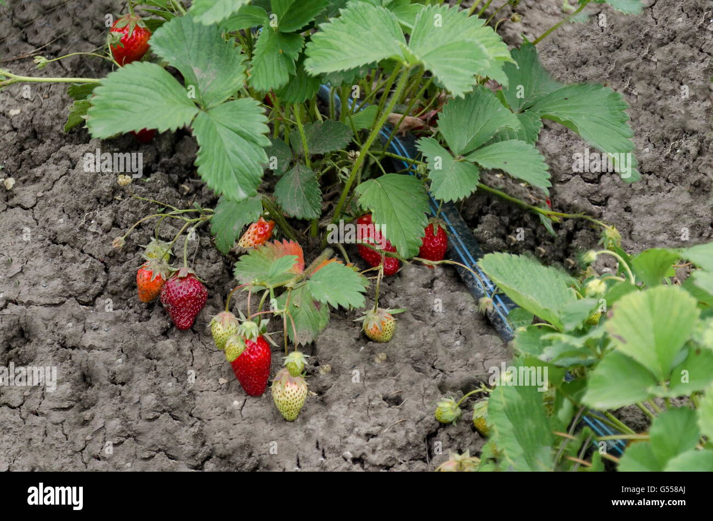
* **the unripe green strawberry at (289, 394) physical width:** 18 mm
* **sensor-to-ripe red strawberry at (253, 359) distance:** 554 mm
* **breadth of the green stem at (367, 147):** 4 mm
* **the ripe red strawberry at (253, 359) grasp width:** 22 mm
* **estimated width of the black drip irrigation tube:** 19 mm
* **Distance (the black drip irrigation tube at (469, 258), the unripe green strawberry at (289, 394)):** 158 mm
